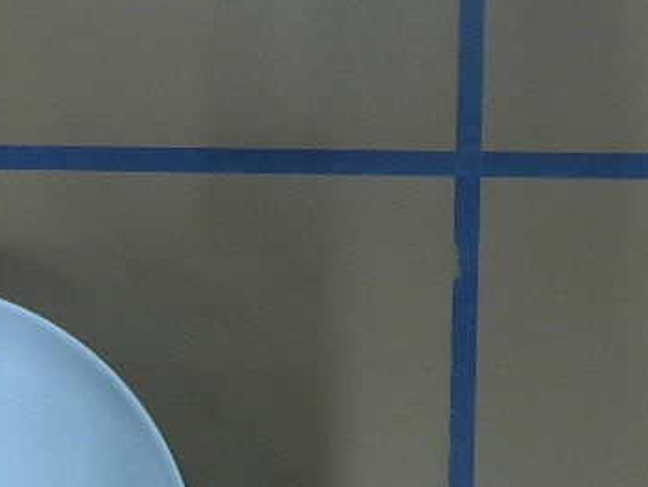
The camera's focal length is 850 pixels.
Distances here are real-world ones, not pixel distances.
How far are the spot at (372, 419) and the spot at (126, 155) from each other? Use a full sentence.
The real-world distance between the spot at (372, 419) and the spot at (126, 155) is approximately 14.6 centimetres.
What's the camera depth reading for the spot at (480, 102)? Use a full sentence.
The depth of the spot at (480, 102) is 33.9 centimetres.
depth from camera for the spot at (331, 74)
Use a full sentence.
The spot at (331, 74) sits 34.5 centimetres from the camera.
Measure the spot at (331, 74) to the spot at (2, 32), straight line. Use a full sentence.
The spot at (331, 74) and the spot at (2, 32) are 13.8 centimetres apart.
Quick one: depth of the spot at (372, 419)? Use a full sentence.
The camera depth at the spot at (372, 419) is 33.9 centimetres.
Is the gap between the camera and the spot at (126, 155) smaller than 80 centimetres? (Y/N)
Y
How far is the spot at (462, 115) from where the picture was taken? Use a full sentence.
Seen from the camera, the spot at (462, 115) lies at a depth of 34.0 centimetres.
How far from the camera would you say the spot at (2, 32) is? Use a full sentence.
The distance between the lens and the spot at (2, 32) is 35.6 centimetres.
